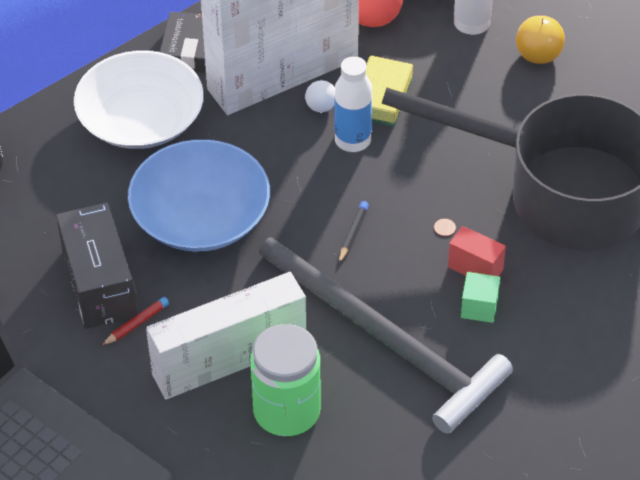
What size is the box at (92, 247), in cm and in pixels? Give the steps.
Real size ≈ 13.9 cm
Edge pixels: (81, 208), (113, 321)
Apparent size = √((113 − 81)² + (321 − 208)²) = 117 px
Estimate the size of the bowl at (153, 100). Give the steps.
Real size ≈ 16.0 cm
Edge pixels: (74, 100), (202, 100)
Apparent size = 202 − 74 = 128 px
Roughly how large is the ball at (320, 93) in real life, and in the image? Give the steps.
Real size ≈ 3.8 cm
Edge pixels: (320, 81), (320, 111)
Apparent size = 111 − 81 = 30 px
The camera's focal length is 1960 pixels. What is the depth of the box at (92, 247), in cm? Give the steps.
Distance = focal length × real size ÷ apparent size = 1960 × 13.9 ÷ 117 = 232.9 cm
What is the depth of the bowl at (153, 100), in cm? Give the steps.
Distance = focal length × real size ÷ apparent size = 1960 × 16.0 ÷ 128 = 245.0 cm
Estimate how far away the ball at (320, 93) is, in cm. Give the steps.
Distance = focal length × real size ÷ apparent size = 1960 × 3.8 ÷ 30 = 248.3 cm
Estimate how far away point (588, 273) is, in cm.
231.9
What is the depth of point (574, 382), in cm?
222.1
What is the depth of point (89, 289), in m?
2.218
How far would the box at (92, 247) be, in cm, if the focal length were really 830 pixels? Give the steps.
Distance = focal length × real size ÷ apparent size = 830 × 13.9 ÷ 117 = 98.6 cm
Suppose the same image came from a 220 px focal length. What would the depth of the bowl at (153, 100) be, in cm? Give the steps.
Distance = focal length × real size ÷ apparent size = 220 × 16.0 ÷ 128 = 27.5 cm
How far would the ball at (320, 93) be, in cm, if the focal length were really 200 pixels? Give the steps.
Distance = focal length × real size ÷ apparent size = 200 × 3.8 ÷ 30 = 25.3 cm
